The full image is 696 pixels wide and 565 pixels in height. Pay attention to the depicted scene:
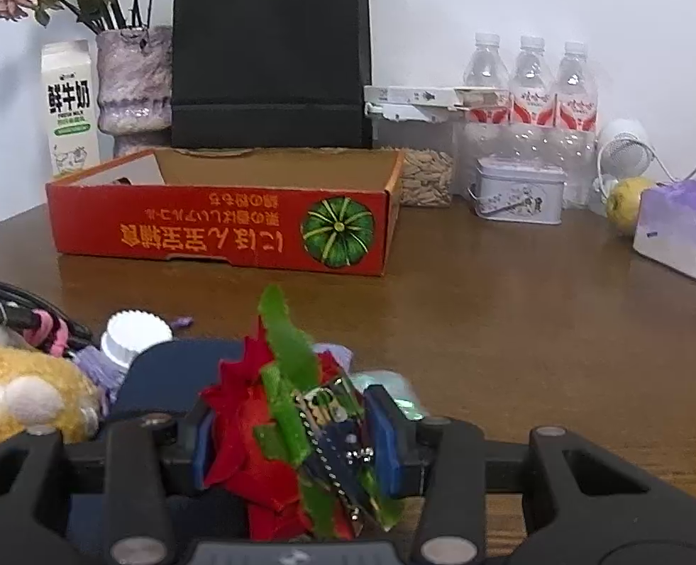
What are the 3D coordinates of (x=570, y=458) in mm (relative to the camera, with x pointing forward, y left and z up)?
(83, -39, -31)

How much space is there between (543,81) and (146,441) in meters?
0.69

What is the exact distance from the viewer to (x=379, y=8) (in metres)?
0.65

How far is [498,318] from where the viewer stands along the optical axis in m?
0.36

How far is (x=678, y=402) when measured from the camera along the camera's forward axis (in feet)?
0.85

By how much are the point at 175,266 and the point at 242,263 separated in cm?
5.9

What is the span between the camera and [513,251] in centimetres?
48.9

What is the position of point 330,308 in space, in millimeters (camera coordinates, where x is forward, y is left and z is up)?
(371, 12, -18)

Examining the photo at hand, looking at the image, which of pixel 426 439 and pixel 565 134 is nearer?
pixel 426 439

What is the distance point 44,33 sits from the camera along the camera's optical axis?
72.1 centimetres

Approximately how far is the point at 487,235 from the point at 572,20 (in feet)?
1.16

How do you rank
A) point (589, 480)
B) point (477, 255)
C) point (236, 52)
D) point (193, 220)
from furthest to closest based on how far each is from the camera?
1. point (236, 52)
2. point (477, 255)
3. point (193, 220)
4. point (589, 480)

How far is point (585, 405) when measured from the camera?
0.26 meters

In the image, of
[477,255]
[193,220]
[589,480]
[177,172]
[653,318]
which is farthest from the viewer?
[177,172]

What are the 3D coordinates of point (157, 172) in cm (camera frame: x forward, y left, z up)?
(63.8, 24.5, 14.2)

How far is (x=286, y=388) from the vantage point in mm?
119

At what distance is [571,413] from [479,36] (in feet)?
1.73

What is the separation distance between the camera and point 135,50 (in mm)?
596

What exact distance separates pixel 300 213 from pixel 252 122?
0.876 ft

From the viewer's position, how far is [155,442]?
0.294 feet

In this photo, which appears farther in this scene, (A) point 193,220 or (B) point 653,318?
(A) point 193,220

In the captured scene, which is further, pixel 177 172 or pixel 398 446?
pixel 177 172

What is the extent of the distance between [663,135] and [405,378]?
609 millimetres
